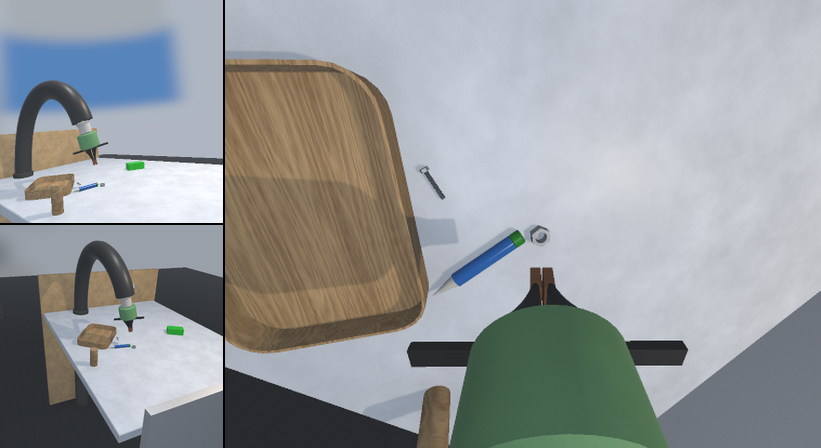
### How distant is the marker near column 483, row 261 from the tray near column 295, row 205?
about 14.1 cm

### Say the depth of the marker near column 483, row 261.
about 22.9 cm

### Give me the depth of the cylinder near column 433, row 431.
about 23.9 cm

